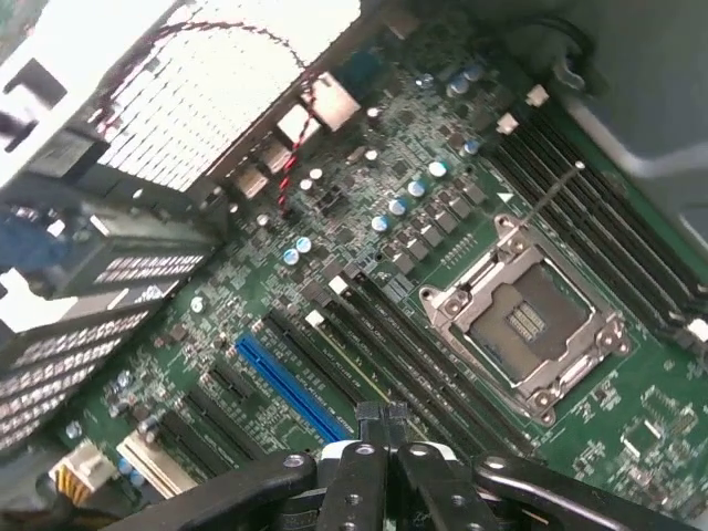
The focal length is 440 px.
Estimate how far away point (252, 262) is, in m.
0.24
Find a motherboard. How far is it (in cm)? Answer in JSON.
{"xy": [462, 266], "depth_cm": 23.5}
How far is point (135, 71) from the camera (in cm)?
11.4
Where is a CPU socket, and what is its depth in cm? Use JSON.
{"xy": [522, 318], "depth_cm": 23.5}
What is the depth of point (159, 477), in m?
0.23
